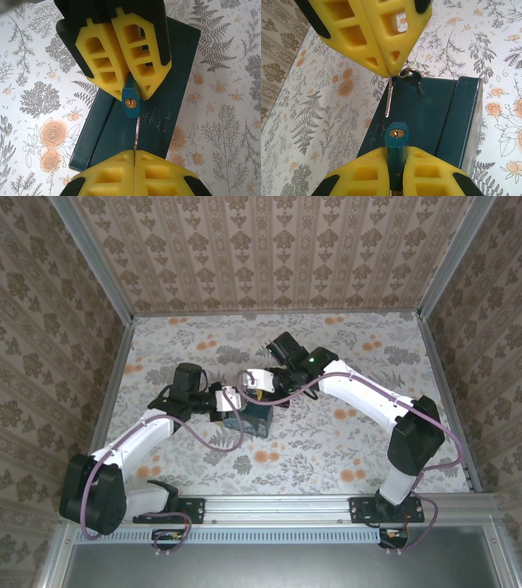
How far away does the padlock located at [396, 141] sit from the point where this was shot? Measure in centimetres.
7.5 cm
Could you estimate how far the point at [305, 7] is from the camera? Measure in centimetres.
6.5 cm
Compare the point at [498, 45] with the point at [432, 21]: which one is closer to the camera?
the point at [498, 45]
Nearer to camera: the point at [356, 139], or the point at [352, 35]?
the point at [352, 35]
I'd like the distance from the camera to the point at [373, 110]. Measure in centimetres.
30.7 cm
